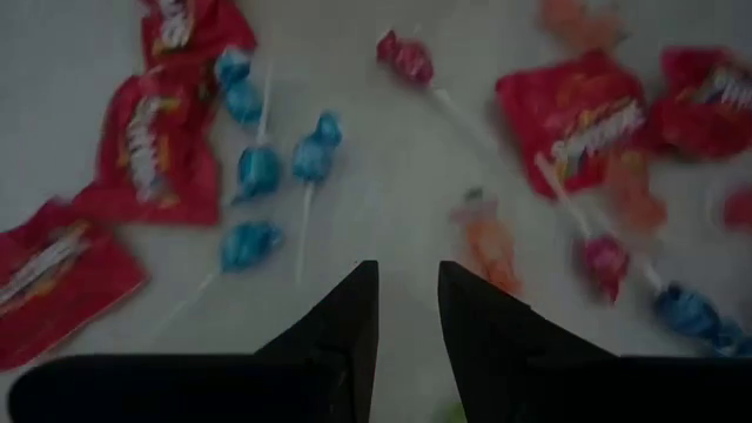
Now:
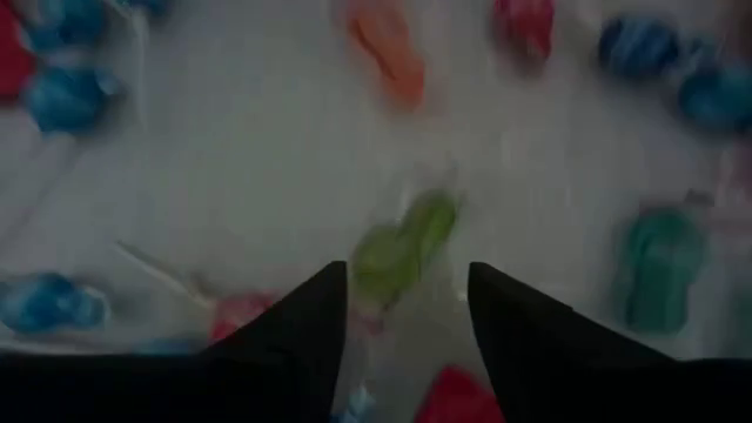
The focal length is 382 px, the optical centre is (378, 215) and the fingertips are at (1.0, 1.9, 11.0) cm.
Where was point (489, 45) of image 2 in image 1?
[570, 272]
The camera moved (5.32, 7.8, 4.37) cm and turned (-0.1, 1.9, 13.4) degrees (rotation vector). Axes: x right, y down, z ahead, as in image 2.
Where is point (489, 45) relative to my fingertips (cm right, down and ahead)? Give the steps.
Same point in image 1: (570, 272)
Lens distortion: small
Without the rotation = (570, 272) rotated by (0.1, -1.9, -13.4) degrees = (562, 227)
Disparity in y = 227 − 45 = 182 px
Pixels from centre = 227 − 215 = 12 px
Depth = (focal length × move down − pixels from centre × move ahead) ÷ disparity = (382 × 7.8 − 12 × 4.37) ÷ 182 = (2979.6 − 52.44) ÷ 182 = 2927.16 ÷ 182 = 16.1 cm
Right of the camera = (x − centre x) × depth ÷ focal length = (489 − 378) × 16.1 ÷ 382 = 4.7 cm
Down from the camera = (y − centre y) × depth ÷ focal length = (45 − 215) × 16.1 ÷ 382 = -7.2 cm
From the fingertips = (right, down, depth) − fingertips = (4.7, -7.2, 16.1) − (1.0, 1.9, 11.0) = (3.7, -9.1, 5.1) cm
Would closing now pinch that exact spot? no
